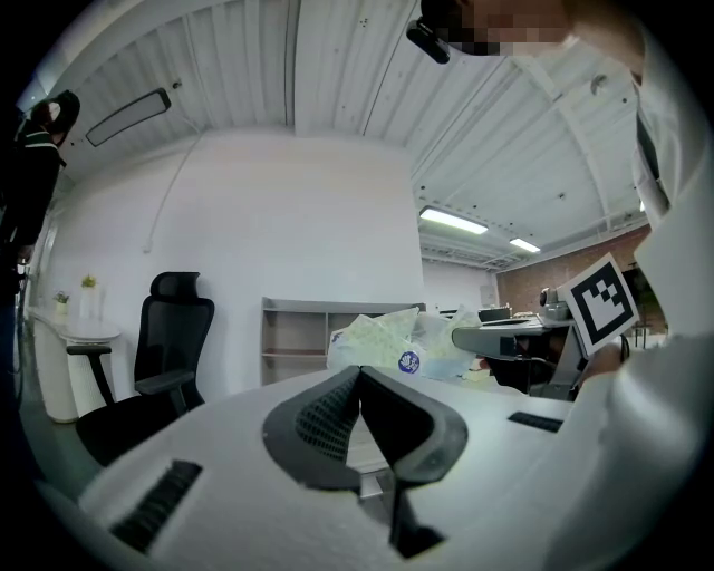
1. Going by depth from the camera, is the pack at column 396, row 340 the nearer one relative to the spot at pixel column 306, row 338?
Yes
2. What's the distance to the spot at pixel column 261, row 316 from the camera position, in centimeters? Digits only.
72.2
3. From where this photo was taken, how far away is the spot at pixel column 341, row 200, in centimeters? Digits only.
108.8
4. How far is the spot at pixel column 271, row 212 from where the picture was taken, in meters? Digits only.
0.953
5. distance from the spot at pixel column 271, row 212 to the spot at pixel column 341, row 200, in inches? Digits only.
18.7
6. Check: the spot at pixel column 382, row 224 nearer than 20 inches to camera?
No
